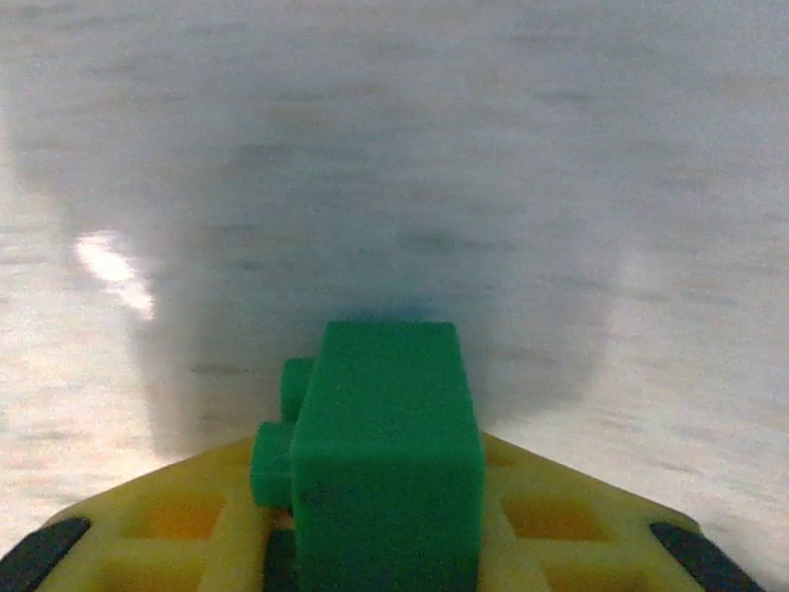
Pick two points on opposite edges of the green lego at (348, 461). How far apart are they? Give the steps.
Actual size ≈ 2.7 cm
Opposite edges: (252, 461), (485, 461)
Apparent size = 485 − 252 = 233 px
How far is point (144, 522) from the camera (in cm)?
6.6
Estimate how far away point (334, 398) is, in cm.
6.8
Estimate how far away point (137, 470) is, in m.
0.096
